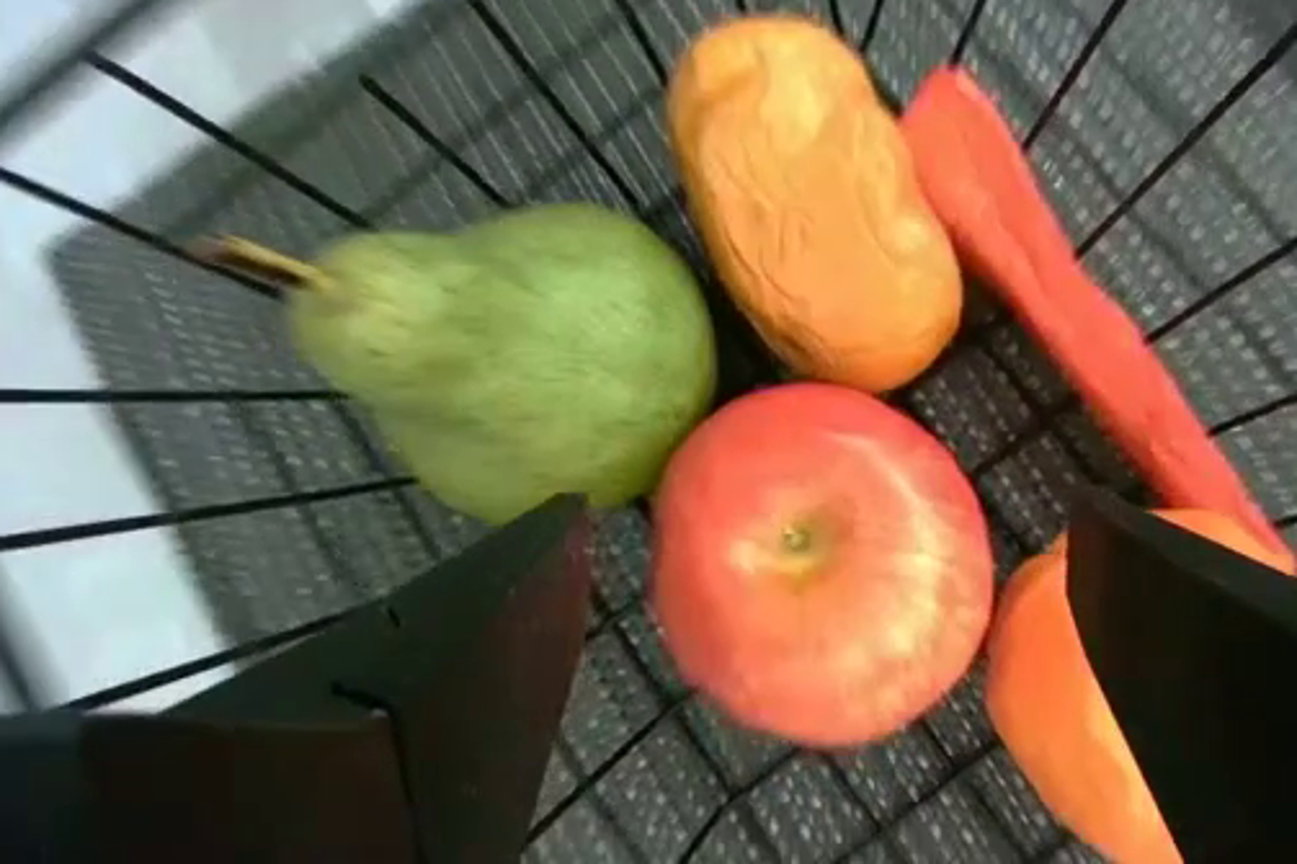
Should a person facing the camera turn left to look at the carrot? Yes.
Is it true or false that the carrot lies on the side of the green pear opposite the left? True.
Suppose I rotate this shot 90° clockwise to make it portrait. Will the green pear sit lower or higher in the frame than the red apple? Higher.
